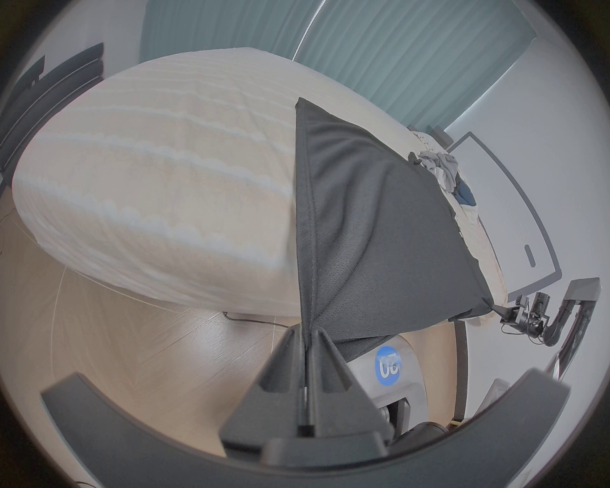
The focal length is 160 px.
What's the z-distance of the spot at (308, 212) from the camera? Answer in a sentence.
The distance between the lens and the spot at (308, 212) is 6.0 inches.

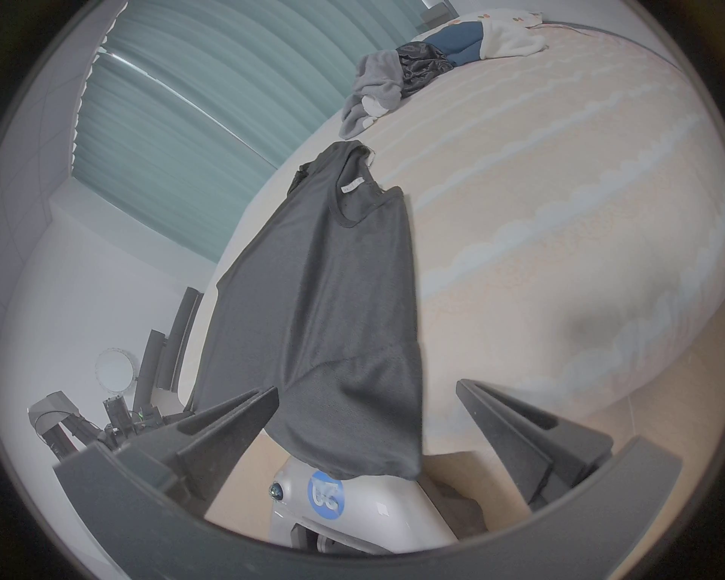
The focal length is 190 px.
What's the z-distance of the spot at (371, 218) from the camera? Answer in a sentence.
The distance between the lens and the spot at (371, 218) is 7.0 inches.

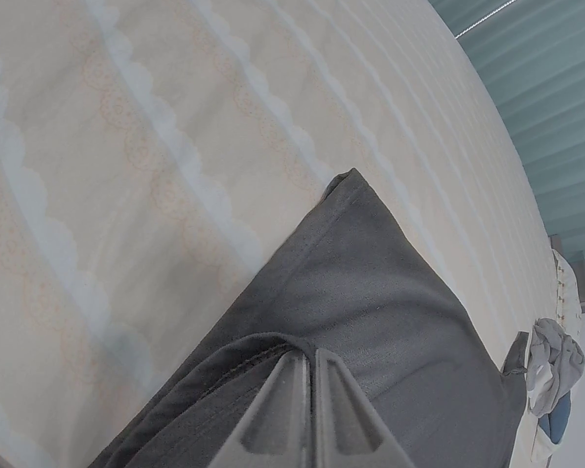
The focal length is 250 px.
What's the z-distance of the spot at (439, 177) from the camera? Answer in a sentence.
The distance between the lens and the spot at (439, 177) is 11.1 inches.

